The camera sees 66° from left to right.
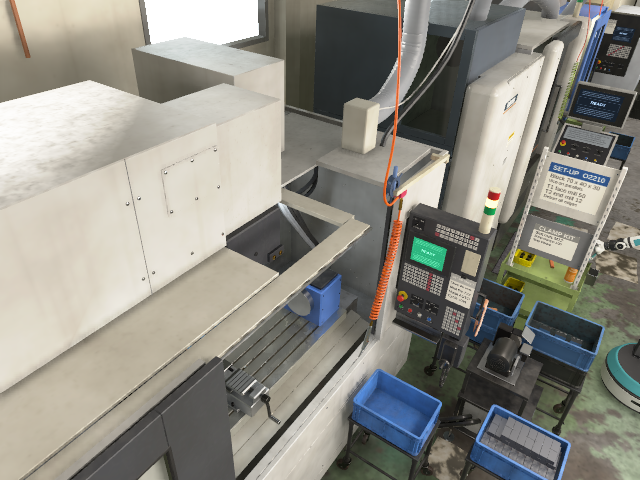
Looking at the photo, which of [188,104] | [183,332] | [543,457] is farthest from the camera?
[543,457]

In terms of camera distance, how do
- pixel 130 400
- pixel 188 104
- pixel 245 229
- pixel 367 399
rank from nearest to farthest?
pixel 130 400 → pixel 188 104 → pixel 245 229 → pixel 367 399

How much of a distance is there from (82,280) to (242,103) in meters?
0.970

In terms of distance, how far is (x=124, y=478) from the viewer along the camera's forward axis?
1.364m

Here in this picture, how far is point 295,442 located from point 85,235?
1.565 metres

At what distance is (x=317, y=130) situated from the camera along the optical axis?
3.188 m

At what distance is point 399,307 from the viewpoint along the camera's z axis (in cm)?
303.0

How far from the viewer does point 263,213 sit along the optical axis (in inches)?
91.86

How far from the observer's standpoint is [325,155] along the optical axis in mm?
2814

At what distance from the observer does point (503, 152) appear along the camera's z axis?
4.051m

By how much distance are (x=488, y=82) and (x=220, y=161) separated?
2225 mm

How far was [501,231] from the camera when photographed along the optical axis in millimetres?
5269

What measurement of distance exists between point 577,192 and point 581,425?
1745 millimetres

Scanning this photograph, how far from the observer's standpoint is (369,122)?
274.4cm

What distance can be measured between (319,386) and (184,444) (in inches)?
60.18

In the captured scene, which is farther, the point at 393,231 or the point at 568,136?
the point at 568,136

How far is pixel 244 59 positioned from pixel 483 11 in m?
1.812

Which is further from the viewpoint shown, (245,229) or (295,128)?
(295,128)

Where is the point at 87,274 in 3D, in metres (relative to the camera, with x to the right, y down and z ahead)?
(-0.731, 0.109, 1.560)

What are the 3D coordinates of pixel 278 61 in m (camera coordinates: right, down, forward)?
(-0.217, -0.932, 2.590)

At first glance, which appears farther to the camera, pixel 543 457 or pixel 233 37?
pixel 233 37

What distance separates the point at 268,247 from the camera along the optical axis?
2426 millimetres

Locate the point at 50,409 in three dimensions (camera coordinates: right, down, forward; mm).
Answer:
(-770, 485, 1418)
